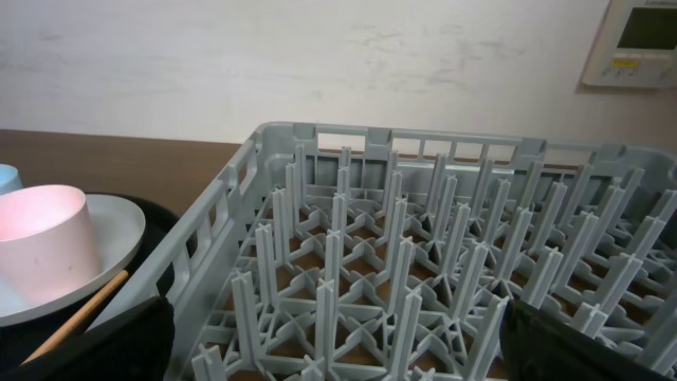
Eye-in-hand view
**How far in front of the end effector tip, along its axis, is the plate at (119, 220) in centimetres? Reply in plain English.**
27.0cm more.

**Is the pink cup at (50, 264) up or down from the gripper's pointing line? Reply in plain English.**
It's down in the gripper's frame.

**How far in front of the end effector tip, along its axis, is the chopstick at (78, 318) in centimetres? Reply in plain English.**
13.4cm more.

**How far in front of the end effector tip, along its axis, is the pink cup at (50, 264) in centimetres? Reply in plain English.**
15.2cm more.

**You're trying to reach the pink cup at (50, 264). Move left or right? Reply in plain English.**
Going by the photo, left.

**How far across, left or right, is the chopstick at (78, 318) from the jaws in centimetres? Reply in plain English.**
That's 20.9cm to the left.

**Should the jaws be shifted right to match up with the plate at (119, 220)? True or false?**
false

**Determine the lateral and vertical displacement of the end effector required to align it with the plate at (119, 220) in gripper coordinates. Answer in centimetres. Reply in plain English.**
It's 25.2cm to the left and 12.5cm down.

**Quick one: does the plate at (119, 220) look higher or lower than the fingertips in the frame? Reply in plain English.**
In the frame, the plate at (119, 220) appears higher than the fingertips.

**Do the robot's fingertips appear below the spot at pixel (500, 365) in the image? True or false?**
False.

